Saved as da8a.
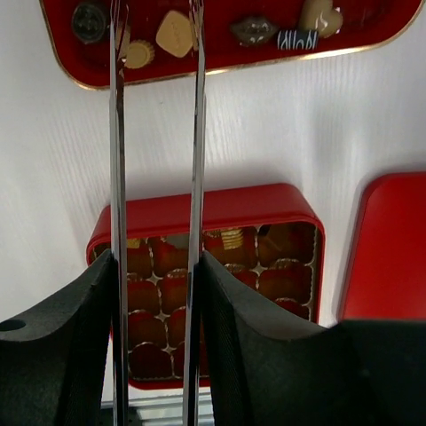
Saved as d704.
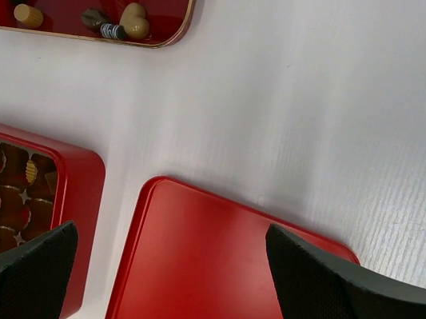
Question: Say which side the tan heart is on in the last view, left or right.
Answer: Left

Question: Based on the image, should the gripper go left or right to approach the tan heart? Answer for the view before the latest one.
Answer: Right

